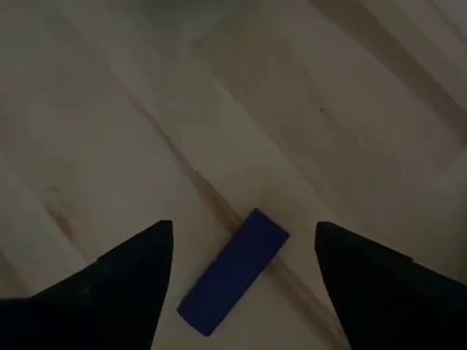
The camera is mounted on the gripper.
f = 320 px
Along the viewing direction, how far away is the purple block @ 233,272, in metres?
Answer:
0.186
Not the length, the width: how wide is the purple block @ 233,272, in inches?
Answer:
1.0
